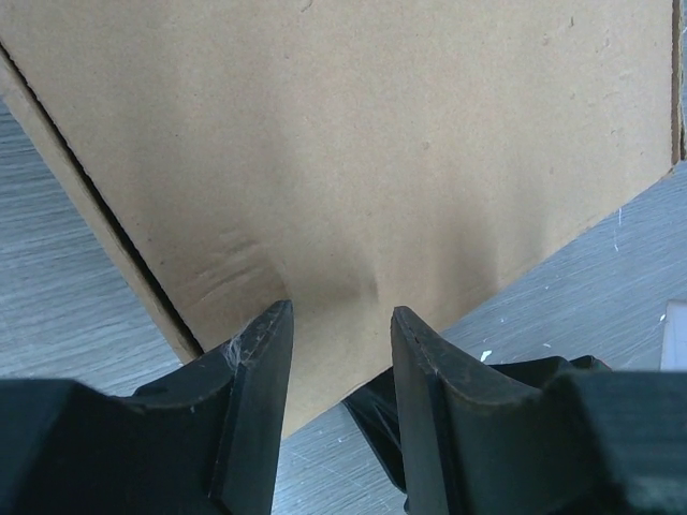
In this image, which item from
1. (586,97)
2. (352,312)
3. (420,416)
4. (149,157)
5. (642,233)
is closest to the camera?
(420,416)

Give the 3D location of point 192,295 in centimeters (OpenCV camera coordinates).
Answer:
(-4.6, 1.1, 12.9)

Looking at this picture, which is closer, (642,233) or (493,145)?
(493,145)

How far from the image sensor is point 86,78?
0.338 feet

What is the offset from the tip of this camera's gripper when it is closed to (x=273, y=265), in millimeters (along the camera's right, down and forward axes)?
(-21, -15, -10)

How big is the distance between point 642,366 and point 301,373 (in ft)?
1.279

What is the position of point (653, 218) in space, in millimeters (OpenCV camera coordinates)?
(253, -34, 341)

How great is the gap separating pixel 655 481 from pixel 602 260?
34.5 centimetres

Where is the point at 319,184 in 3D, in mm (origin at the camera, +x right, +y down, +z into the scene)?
(-8, -25, 140)

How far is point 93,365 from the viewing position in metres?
0.181

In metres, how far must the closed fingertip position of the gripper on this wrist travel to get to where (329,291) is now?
0.007

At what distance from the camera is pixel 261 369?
0.316ft

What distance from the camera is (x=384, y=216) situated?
15.5 centimetres

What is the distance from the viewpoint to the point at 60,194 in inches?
6.25

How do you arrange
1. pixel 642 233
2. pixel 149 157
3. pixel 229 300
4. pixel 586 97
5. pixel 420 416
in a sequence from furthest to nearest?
pixel 642 233 → pixel 586 97 → pixel 229 300 → pixel 149 157 → pixel 420 416

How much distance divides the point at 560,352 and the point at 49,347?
338 millimetres

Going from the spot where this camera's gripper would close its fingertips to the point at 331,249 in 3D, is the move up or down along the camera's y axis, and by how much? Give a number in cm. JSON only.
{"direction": "up", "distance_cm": 2.1}

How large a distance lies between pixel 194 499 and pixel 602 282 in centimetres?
35.4

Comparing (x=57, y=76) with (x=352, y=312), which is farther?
(x=352, y=312)

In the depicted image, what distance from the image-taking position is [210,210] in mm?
125

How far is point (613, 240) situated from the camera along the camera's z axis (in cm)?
32.4

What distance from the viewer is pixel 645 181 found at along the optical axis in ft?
0.718

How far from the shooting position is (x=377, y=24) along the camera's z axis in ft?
0.438

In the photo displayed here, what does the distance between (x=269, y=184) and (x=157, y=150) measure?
34mm

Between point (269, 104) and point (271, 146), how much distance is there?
0.012m

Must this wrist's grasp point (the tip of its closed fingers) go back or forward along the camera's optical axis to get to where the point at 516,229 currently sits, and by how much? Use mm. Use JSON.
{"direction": "forward", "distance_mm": 36}

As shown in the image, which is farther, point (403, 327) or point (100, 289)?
point (100, 289)
